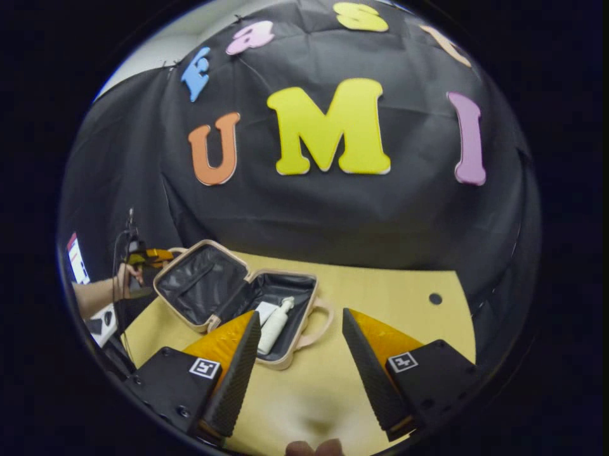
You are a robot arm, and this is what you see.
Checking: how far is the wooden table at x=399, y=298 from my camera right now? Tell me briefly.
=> 58.0 centimetres, roughly.
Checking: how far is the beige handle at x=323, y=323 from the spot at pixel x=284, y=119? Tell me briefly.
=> approx 72.9 centimetres
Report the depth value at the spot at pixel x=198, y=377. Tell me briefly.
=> Depth: 5.5 centimetres.
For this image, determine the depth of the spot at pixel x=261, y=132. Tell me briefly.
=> Approximately 66.5 centimetres.
